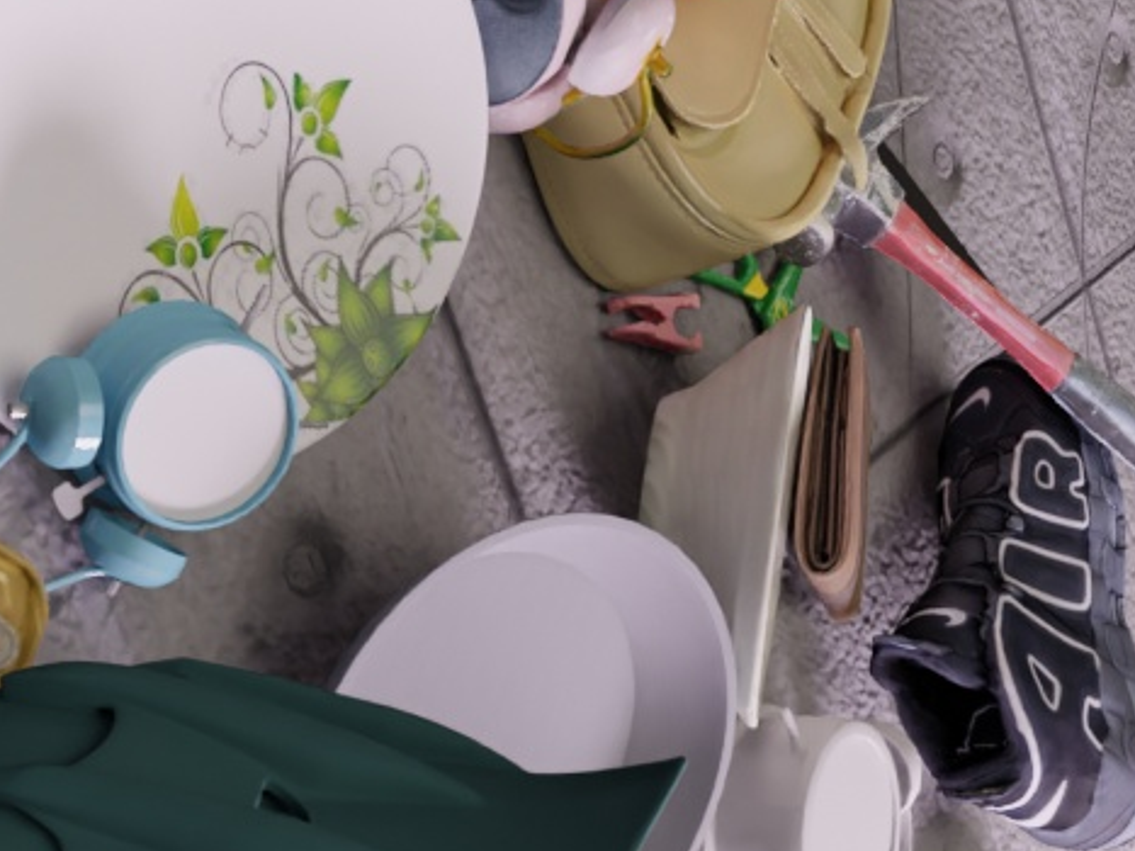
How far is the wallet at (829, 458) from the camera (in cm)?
103.2
